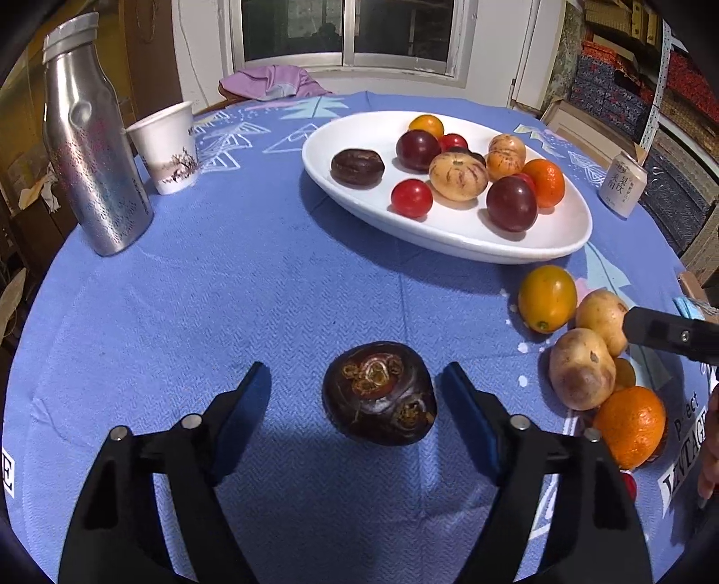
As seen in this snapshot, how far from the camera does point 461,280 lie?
16.1 cm

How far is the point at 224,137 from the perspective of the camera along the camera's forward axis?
11.96 inches

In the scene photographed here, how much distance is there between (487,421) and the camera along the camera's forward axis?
7.1 centimetres

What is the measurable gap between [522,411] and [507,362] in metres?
0.028

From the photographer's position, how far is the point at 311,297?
149mm

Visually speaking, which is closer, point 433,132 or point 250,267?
point 250,267

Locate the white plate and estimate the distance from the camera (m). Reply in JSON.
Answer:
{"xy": [449, 234], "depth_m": 0.128}

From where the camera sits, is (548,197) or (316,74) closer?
(548,197)

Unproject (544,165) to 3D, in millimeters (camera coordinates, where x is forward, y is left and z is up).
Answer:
(178, -164, 114)

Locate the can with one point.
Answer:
(622, 184)

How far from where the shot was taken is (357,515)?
8.4 centimetres

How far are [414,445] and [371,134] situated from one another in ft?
0.933

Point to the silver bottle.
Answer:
(91, 148)

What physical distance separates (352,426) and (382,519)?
0.045 metres

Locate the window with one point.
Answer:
[351, 32]

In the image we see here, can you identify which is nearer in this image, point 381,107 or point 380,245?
point 380,245

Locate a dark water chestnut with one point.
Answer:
(380, 393)

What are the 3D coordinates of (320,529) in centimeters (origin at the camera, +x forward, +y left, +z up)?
(7.9, 1.4, -9.3)

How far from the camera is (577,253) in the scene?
0.611ft

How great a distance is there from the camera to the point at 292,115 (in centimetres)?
34.3

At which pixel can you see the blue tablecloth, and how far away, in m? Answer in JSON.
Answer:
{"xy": [224, 292], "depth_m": 0.149}

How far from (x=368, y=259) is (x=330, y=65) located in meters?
1.395

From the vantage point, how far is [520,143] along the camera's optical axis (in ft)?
0.739
